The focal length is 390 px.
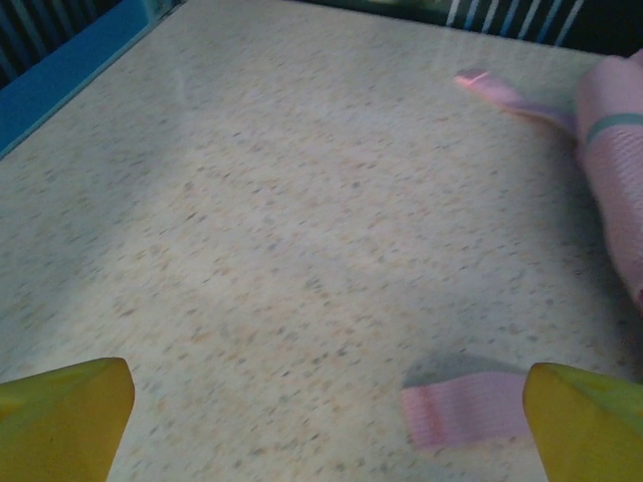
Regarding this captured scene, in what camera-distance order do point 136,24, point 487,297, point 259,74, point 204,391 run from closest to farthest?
point 204,391
point 487,297
point 259,74
point 136,24

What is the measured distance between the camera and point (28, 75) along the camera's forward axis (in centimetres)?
30.9

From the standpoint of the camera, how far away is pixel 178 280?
0.199 metres

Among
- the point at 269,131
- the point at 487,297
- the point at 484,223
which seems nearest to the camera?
the point at 487,297

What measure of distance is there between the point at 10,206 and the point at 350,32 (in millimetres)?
309

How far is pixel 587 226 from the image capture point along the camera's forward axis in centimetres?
23.5

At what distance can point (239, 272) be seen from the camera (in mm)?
203

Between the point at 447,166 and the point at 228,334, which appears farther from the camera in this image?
the point at 447,166

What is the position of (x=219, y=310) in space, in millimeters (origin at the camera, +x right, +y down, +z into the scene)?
(-50, 34, 190)

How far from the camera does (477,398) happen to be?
0.558 feet

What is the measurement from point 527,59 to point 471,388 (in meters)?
0.319

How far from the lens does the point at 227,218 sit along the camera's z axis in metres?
0.225

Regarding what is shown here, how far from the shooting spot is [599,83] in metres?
0.236

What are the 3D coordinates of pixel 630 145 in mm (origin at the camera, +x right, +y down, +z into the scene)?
(159, -49, 198)

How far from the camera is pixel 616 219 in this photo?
0.605 ft

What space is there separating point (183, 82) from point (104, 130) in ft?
0.241

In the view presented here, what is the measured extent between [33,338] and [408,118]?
264 millimetres

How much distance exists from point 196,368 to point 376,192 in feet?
0.469

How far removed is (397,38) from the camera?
1.205 ft

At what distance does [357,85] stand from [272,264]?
0.598 ft

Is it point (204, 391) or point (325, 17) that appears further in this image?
point (325, 17)

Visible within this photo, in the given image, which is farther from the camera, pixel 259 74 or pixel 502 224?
pixel 259 74

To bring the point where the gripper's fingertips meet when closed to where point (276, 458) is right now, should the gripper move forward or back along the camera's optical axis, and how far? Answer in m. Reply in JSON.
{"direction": "forward", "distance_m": 0.060}

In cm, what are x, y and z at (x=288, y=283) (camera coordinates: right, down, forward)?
(-1.7, 2.2, 20.1)

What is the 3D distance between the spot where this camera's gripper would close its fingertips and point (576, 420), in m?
0.051

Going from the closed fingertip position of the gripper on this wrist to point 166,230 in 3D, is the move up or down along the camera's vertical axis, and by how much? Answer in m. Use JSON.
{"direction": "up", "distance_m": 0.040}

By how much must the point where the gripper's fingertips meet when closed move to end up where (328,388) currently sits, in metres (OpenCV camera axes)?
(0.002, 0.030, 0.077)
